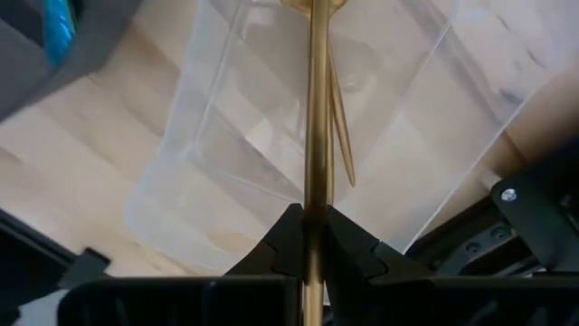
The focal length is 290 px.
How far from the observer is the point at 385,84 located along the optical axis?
0.191 m

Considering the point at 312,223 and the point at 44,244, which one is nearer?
the point at 312,223

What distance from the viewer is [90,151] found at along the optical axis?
0.709 ft

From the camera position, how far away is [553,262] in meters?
0.219

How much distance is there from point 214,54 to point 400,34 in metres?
0.115

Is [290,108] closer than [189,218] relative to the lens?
Yes

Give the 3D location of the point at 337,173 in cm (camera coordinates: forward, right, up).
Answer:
(21.9, 3.8, -0.6)

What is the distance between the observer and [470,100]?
0.639 ft

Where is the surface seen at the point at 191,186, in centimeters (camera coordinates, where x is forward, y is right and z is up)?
(22.8, -7.5, -1.6)

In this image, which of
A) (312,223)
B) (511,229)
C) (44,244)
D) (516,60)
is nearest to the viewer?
(312,223)

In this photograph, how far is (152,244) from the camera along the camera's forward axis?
254mm

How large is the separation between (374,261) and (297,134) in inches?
5.86

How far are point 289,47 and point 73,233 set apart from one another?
0.777ft

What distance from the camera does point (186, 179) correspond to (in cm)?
22.6

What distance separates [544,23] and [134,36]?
24.8cm

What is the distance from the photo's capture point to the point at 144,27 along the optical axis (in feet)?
0.586

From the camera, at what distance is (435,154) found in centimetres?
21.2
